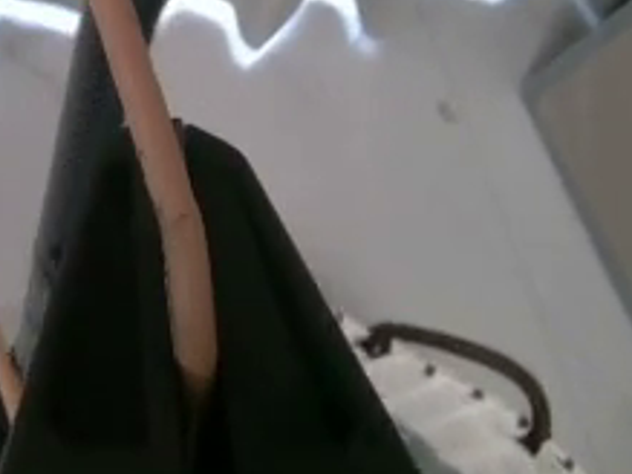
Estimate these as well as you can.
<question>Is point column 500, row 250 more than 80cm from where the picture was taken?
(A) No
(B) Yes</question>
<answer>(B)</answer>
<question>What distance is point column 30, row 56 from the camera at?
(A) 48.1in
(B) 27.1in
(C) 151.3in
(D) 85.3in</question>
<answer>(A)</answer>
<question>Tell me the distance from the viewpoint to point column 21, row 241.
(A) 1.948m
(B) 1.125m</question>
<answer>(B)</answer>
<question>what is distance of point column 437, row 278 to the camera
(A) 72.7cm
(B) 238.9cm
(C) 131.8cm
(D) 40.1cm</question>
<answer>(C)</answer>
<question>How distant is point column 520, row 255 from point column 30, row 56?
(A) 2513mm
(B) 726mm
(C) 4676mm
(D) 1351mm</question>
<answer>(B)</answer>
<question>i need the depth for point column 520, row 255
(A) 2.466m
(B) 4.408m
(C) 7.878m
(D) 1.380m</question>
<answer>(D)</answer>
